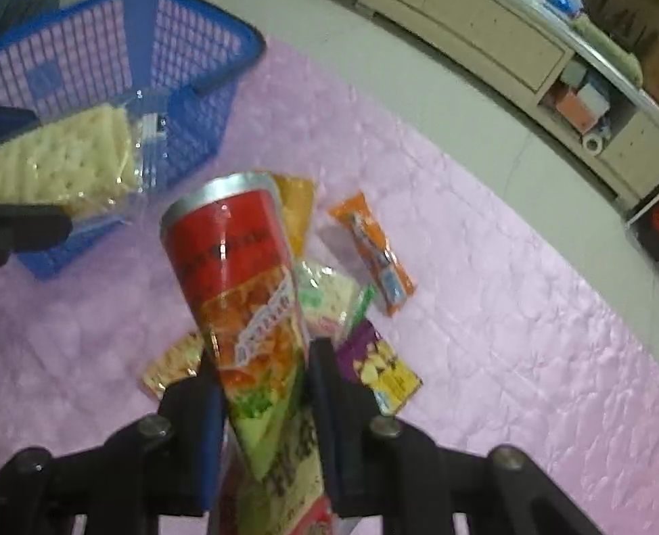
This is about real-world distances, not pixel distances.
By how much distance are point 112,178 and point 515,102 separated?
5.231 ft

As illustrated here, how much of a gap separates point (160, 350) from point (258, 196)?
0.212 metres

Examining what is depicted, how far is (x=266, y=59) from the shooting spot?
463mm

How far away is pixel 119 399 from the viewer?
9.91 inches

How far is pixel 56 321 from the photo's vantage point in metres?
0.258

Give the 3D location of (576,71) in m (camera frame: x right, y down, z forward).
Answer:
(0.920, -0.671, 1.179)

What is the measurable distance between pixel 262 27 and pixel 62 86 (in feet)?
3.697

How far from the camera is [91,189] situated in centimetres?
11.0

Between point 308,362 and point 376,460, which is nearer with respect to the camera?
point 376,460

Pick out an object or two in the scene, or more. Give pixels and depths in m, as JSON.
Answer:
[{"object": "red snack bag", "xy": [260, 357], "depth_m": 0.101}]

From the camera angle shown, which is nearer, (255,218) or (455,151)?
(255,218)

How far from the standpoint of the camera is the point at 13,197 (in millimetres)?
104

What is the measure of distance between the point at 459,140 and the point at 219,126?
1.052 m

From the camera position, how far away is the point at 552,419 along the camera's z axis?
349mm

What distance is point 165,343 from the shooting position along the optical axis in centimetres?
28.1

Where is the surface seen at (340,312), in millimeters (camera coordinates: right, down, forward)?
(9, 35, 322)

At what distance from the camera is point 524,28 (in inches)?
45.17

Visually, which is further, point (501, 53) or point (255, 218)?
point (501, 53)
